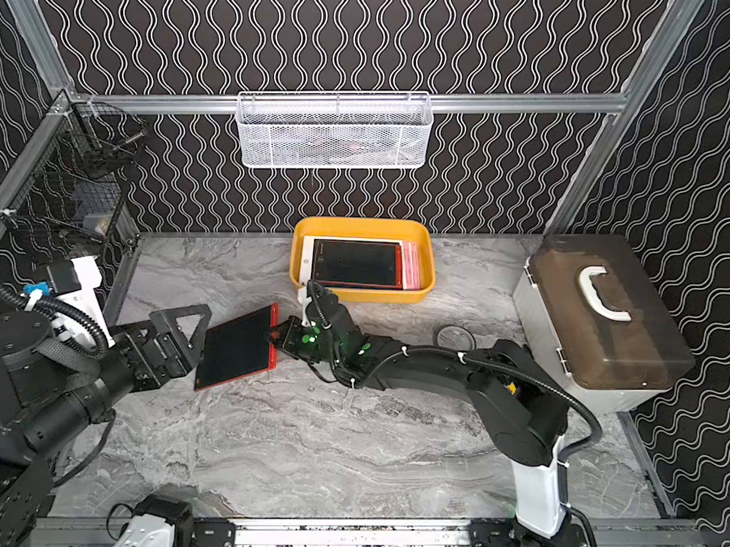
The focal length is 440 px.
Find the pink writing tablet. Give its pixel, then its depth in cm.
(412, 270), 112.5 cm
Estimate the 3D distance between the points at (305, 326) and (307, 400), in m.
0.286
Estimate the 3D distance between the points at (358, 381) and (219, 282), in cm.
56.8
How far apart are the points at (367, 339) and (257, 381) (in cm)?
32.9
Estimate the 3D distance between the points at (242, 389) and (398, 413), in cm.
33.2
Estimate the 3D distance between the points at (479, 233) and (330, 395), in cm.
66.5
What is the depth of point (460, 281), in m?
1.129
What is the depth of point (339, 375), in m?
0.709
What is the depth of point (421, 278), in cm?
111.6
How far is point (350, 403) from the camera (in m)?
0.924
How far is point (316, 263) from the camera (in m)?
1.127
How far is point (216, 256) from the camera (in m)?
1.178
